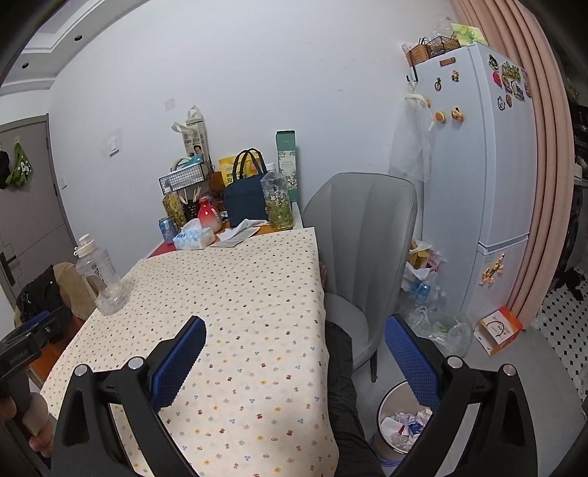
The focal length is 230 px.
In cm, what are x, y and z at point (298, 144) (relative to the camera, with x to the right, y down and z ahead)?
(2.3, -53.5, 104.1)

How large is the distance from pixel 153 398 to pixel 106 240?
5.836ft

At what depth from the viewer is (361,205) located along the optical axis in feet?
2.407

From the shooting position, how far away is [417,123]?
0.926 metres

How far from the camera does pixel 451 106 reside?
647 millimetres

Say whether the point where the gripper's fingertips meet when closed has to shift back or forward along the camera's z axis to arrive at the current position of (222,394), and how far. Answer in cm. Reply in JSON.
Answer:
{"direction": "forward", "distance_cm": 13.9}

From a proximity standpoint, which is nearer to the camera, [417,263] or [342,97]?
[342,97]

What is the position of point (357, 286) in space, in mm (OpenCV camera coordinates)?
(228, 124, 789)

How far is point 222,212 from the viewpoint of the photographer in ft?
3.391

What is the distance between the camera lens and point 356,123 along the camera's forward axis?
987mm

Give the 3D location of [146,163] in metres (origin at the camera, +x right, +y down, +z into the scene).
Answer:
(-0.864, -0.517, 1.040)

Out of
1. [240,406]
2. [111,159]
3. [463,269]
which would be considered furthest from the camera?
[111,159]

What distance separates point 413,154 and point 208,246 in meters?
1.106

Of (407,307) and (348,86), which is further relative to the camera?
(407,307)

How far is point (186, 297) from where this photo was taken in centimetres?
50.4

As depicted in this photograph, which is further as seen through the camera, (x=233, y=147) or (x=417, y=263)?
(x=417, y=263)

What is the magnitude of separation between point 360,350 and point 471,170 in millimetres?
839

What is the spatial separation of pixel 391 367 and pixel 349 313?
0.485 meters

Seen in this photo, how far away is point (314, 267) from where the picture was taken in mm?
554

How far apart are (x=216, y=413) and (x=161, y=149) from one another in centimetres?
127.8

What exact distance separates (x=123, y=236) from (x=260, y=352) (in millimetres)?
1453

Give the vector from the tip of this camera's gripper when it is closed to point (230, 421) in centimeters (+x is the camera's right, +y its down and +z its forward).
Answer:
(-8.5, 18.8, 9.9)

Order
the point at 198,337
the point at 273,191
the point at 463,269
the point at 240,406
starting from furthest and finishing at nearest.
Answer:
1. the point at 463,269
2. the point at 273,191
3. the point at 240,406
4. the point at 198,337

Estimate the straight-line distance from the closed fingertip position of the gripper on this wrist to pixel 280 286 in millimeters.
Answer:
368

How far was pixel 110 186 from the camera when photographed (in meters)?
1.079

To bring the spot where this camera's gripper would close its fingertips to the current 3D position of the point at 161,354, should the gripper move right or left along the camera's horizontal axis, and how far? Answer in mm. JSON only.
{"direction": "left", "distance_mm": 53}

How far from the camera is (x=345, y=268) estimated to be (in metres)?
0.822
